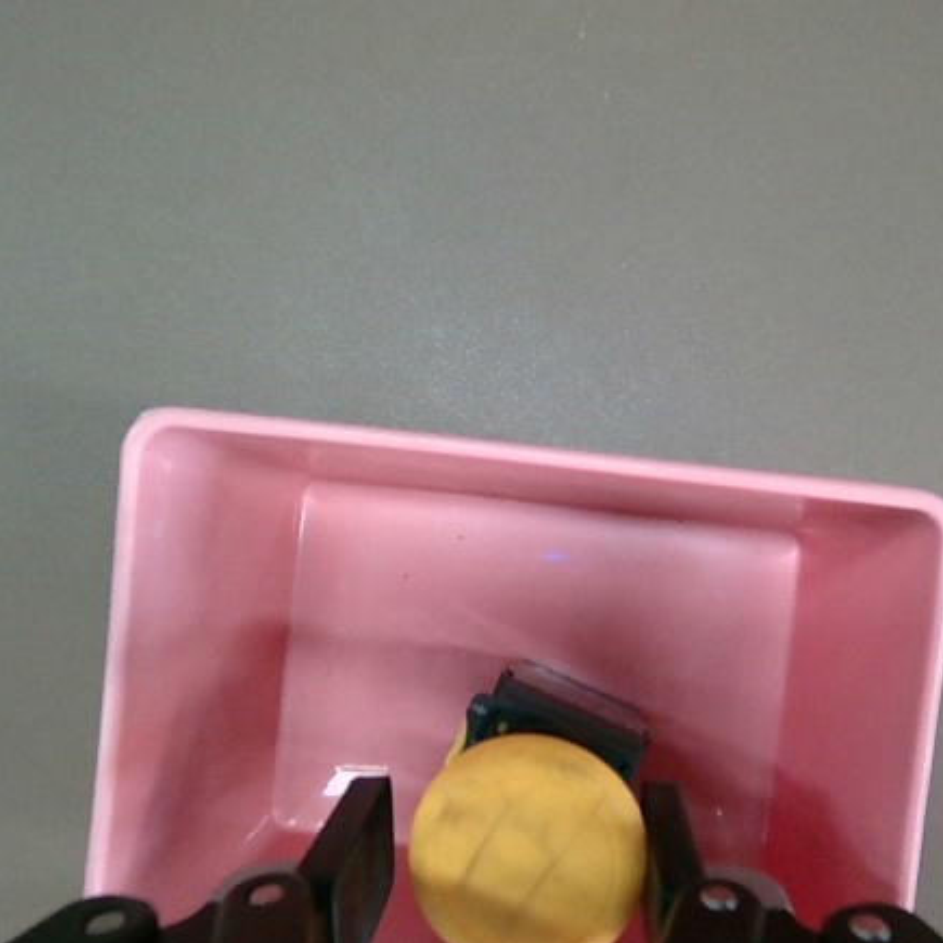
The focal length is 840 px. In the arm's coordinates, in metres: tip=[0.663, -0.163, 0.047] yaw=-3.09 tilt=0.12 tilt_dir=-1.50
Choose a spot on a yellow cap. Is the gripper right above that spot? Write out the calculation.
Yellow cap: at (530, 840)
Going straight down, the gripper lands at: (520, 828)
Error right in the picture ≈ 0.004 m
Error up in the picture ≈ 0.010 m
Picture right, in the arm's axes = (cos(yaw), sin(yaw)) = (cos(-3.09), sin(-3.09)) = (-0.999, -0.052)
Picture up, in the arm's axes = (-sin(yaw), cos(yaw)) = (0.052, -0.999)
Move = error right * picture right + error up * picture up = 0.004 * (-0.999, -0.052) + 0.010 * (0.052, -0.999) = (-0.003, -0.010) m
Goal = tip + move = (0.663, -0.163) + (-0.003, -0.010) = (0.660, -0.173) m
Length of the move = sqrt((-0.003)^2 + (-0.010)^2) = 0.010 m
Lined up (within 0.02 m)? 0.010 < 0.02, so yes
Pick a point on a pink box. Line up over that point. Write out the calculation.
Pink box: at (326, 586)
Going straight down, the gripper lands at: (520, 828)
Error right in the picture ≈ -0.051 m
Error up in the picture ≈ 0.045 m
Picture right, in the arm's axes = (cos(yaw), sin(yaw)) = (cos(-3.09), sin(-3.09)) = (-0.999, -0.052)
Picture up, in the arm's axes = (-sin(yaw), cos(yaw)) = (0.052, -0.999)
Move = error right * picture right + error up * picture up = -0.051 * (-0.999, -0.052) + 0.045 * (0.052, -0.999) = (0.053, -0.042) m
Goal = tip + move = (0.663, -0.163) + (0.053, -0.042) = (0.716, -0.205) m
Length of the move = sqrt(0.053^2 + (-0.042)^2) = 0.068 m
Already lined up (within 0.02 m)? 0.068 >= 0.02, so no
